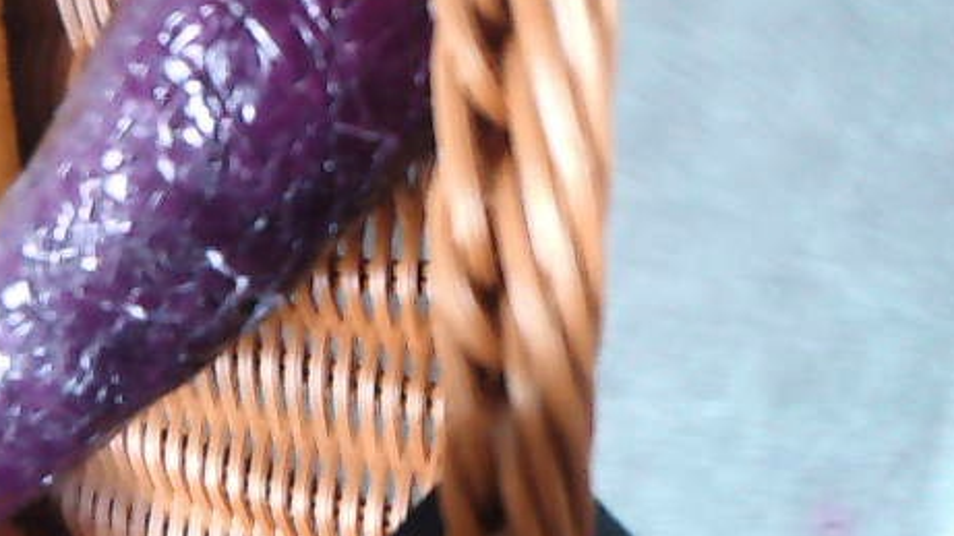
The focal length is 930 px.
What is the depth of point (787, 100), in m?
0.225
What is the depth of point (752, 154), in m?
0.229
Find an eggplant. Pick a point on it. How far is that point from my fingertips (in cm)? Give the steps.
Where the fingertips would meet: at (518, 481), depth ≈ 13.4 cm
Eggplant: at (247, 106), depth ≈ 12.5 cm
Ahead = object depth − fingertip depth = 12.5 − 13.4 = -0.9 cm
Right of the fingertips ≈ -3.6 cm
Down from the fingertips ≈ -5.2 cm
Total distance = √(ahead² + right² + down²) = √((-0.9)² + (-3.6)² + (-5.2)²) = 6.4 cm
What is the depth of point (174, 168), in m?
0.128
